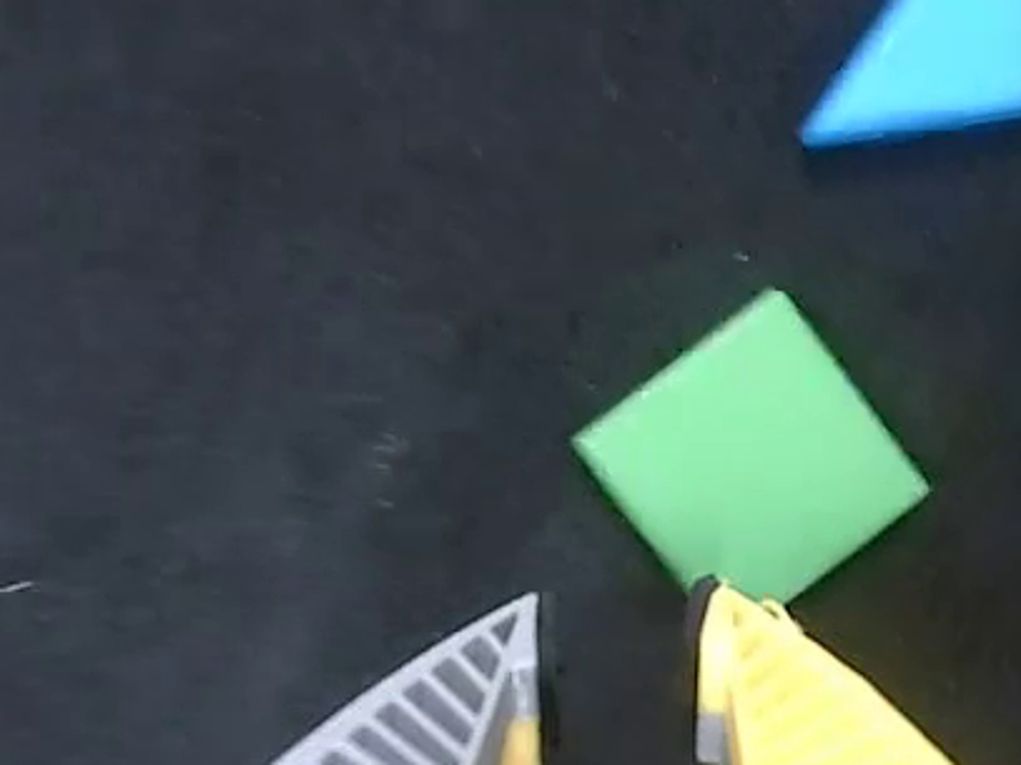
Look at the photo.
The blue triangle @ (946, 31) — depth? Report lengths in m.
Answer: About 0.155 m from the camera.
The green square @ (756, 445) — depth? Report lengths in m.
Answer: About 0.153 m from the camera.
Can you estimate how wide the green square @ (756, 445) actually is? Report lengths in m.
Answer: Roughly 0.035 m.
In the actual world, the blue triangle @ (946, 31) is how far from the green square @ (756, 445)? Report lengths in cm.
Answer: I'd say 6.2 cm.
